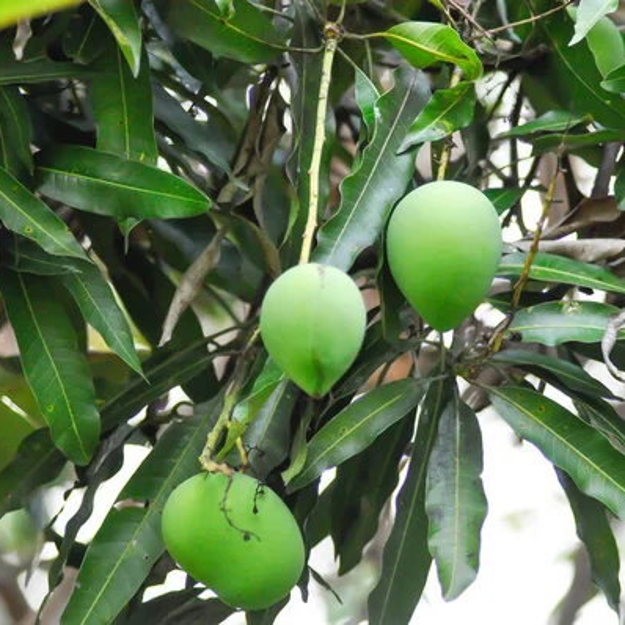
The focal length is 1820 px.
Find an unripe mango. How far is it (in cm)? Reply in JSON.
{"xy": [445, 250], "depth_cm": 113.4}
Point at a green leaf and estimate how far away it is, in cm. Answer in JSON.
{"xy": [456, 495], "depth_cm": 134.2}
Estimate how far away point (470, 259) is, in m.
1.139
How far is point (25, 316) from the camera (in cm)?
142.0
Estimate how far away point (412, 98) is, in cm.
134.1
